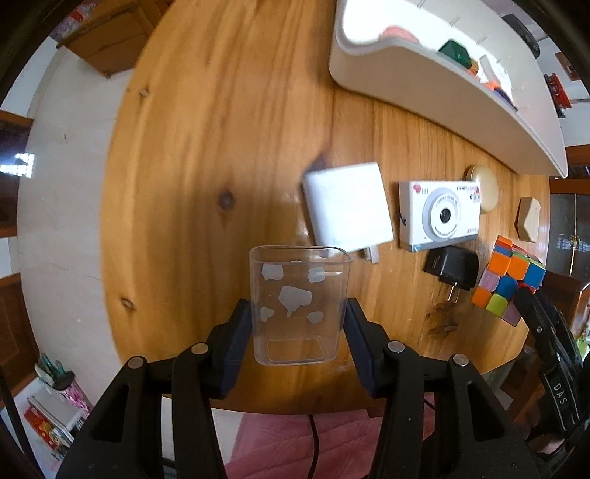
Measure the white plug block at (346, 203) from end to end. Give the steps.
Real span ≈ 5.7 cm
Endpoints: (342, 166), (352, 252)
Span in pixels = √((352 - 342)² + (252 - 166)²) = 87 px
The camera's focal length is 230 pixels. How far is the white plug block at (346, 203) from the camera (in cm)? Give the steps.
Depth = focal length × real span / span in pixels = 230 × 5.7 / 87 = 15.1 cm
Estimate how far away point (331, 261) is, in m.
0.109
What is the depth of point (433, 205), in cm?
14.9
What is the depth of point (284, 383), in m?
0.190
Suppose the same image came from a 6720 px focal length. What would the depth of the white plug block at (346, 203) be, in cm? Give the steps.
Depth = focal length × real span / span in pixels = 6720 × 5.7 / 87 = 440.3 cm
